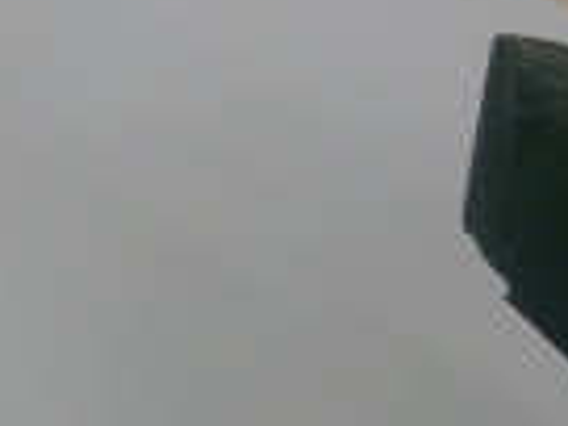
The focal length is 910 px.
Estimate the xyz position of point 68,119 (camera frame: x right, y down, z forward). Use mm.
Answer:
(-69, -30, 287)

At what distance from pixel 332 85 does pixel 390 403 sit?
0.107 m

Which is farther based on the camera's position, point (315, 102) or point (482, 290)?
point (315, 102)

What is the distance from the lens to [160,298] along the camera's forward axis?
257 millimetres

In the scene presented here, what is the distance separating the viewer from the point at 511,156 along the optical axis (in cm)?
10.0

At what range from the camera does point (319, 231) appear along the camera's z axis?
27.7 centimetres

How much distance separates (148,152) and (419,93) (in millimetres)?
92

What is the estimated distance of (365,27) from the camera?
0.326 metres

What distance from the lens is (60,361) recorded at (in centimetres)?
24.2

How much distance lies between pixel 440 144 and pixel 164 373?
0.117 meters

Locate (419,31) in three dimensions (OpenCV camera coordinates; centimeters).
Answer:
(4.6, -6.3, 32.8)

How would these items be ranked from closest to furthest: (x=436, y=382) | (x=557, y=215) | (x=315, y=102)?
1. (x=557, y=215)
2. (x=436, y=382)
3. (x=315, y=102)

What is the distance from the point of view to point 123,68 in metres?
0.301

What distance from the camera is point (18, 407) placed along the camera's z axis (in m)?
0.234

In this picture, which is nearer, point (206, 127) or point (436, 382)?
point (436, 382)

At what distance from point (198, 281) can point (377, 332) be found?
4.9 cm

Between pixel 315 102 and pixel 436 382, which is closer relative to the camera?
pixel 436 382

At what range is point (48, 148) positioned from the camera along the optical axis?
27.9 cm

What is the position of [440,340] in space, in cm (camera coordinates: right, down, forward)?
(4.0, 3.3, 26.4)

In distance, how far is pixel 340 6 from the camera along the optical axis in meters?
0.331

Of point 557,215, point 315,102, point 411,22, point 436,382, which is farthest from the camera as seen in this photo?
point 411,22

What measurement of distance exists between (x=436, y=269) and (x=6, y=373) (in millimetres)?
123

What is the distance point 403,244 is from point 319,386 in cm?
5.2
